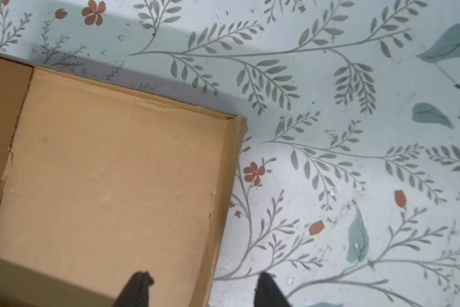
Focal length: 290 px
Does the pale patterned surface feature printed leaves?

Yes, it does.

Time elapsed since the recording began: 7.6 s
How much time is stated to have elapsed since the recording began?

7.6 s

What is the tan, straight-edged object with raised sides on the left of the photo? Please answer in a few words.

An open cardboard box

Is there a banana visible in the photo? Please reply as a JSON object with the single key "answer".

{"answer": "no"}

With 63 mm more along my pointing direction, would I still be short of the whole paper box seen at (109, 186)? True or false?

True

